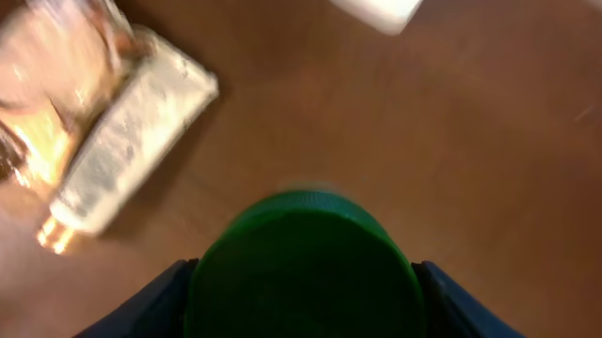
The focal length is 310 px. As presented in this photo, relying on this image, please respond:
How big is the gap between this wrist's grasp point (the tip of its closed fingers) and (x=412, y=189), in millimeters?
240

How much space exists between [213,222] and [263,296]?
256 millimetres

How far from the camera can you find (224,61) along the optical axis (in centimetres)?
30.8

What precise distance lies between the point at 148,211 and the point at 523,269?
388mm

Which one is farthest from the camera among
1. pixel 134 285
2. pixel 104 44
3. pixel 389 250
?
pixel 134 285

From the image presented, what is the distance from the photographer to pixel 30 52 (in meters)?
0.294

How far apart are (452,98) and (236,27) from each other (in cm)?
22.7

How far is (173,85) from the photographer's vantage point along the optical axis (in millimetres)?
284

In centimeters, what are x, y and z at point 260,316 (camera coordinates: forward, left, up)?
(7.4, 0.9, -3.6)

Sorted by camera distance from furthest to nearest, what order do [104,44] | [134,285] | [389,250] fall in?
[134,285] → [104,44] → [389,250]

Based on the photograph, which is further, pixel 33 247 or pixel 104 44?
pixel 33 247

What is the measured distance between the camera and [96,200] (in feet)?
0.909

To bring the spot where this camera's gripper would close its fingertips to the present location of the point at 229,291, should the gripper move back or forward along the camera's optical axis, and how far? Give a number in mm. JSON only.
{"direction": "back", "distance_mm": 21}

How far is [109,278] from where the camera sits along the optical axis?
323 millimetres

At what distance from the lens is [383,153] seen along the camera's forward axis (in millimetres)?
305

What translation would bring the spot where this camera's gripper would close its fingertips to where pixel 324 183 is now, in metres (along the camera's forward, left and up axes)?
(0.214, -0.027, 0.019)

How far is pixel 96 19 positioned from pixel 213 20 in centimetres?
10.6

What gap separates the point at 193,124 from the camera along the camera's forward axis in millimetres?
312

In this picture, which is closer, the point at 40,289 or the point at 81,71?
the point at 81,71

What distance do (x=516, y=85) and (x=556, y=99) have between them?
0.041 metres

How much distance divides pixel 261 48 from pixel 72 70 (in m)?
0.183

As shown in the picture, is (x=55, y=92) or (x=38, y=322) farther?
(x=38, y=322)

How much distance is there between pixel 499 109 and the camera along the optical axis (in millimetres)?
298

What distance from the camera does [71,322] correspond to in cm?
32.7

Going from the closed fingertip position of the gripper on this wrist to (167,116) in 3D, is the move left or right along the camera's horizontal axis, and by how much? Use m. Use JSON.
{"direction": "left", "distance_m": 0.122}

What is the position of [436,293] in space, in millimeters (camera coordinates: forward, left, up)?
(72, -33, -30)

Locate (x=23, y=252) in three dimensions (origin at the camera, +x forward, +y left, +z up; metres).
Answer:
(0.325, 0.295, -0.091)
